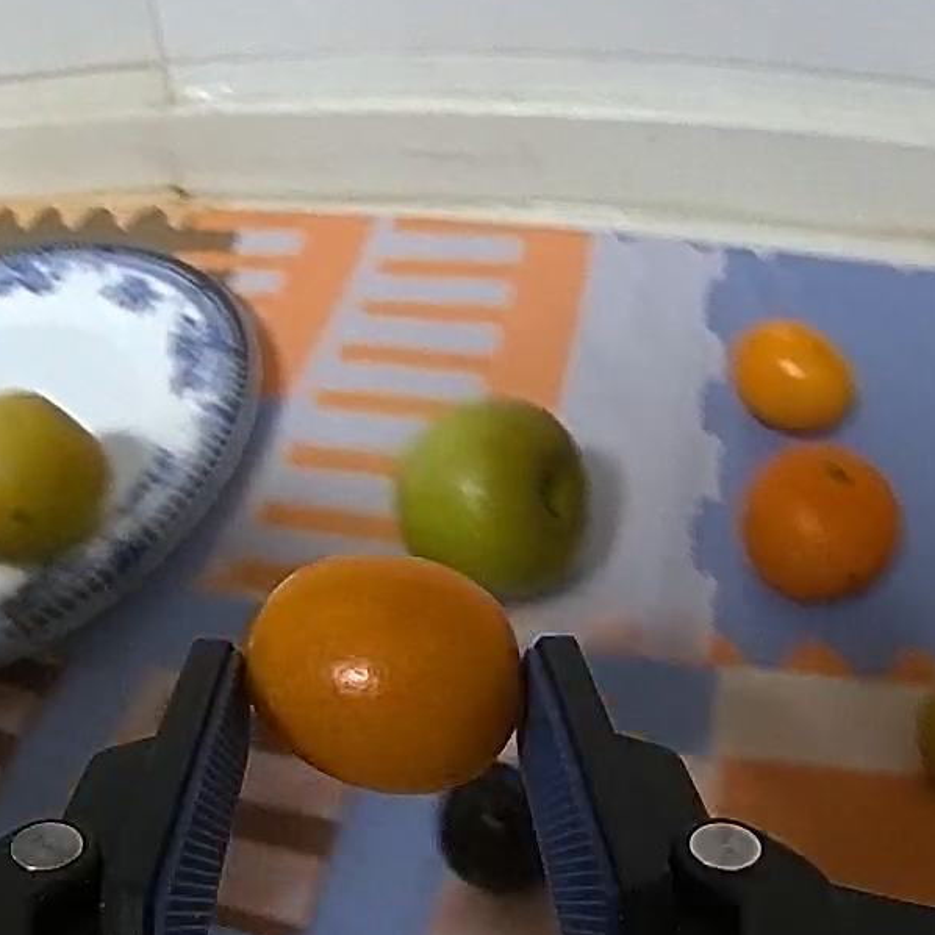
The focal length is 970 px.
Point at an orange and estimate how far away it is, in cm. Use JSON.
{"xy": [388, 673], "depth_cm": 10.8}
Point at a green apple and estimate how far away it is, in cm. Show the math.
Position in the image: (493, 497)
Edges: (411, 447), (583, 535)
Size in the image = sqrt((583 - 411)^2 + (535 - 447)^2) = 193 px
True size ≈ 4.6 cm
Distance = focal length * true size / size in the image = 970 * 4.6 / 193 = 23.1 cm
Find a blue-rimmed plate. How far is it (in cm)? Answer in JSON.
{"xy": [128, 341], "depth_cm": 33.8}
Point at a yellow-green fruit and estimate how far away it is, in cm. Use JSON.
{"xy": [24, 476], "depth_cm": 24.2}
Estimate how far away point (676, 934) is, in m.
0.067
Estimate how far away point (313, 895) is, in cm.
18.6
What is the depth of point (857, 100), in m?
0.329
